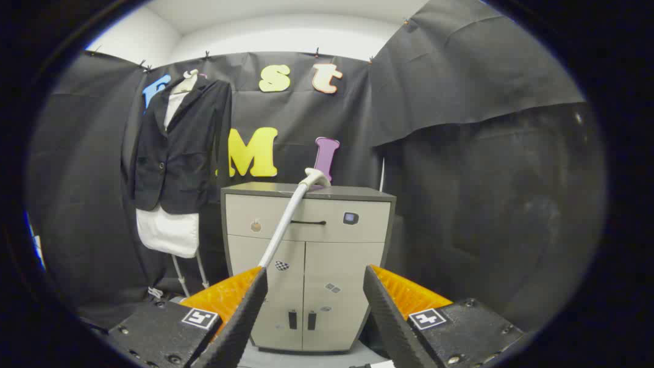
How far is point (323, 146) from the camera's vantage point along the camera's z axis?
3.646 ft

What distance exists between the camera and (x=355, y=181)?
3.701 feet

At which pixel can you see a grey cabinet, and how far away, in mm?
[308,263], 540 mm

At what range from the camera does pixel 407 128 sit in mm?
770

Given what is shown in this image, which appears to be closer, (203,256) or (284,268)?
(284,268)

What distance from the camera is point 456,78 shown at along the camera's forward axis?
0.447 metres

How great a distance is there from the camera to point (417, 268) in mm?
706

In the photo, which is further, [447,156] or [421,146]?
[421,146]

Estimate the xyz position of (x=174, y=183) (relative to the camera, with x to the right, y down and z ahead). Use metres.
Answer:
(-0.537, -0.010, 0.537)

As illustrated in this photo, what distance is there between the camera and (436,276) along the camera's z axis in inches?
22.81

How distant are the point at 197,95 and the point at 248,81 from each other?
57.7cm

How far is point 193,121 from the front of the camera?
22.65 inches

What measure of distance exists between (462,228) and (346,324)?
58.9 centimetres

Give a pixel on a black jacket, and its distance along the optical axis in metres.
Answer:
(183, 147), 0.558 metres

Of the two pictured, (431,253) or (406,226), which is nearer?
(431,253)

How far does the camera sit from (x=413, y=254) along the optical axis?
75.3cm

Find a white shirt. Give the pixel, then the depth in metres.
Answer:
(167,231), 0.506 metres

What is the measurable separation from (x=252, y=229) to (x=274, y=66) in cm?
120.0

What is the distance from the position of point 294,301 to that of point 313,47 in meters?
1.659

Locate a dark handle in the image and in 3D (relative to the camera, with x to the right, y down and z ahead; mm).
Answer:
(308, 223), at (-50, 123, 532)

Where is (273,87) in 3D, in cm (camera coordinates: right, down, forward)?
(-32.5, -70.1, 106.5)
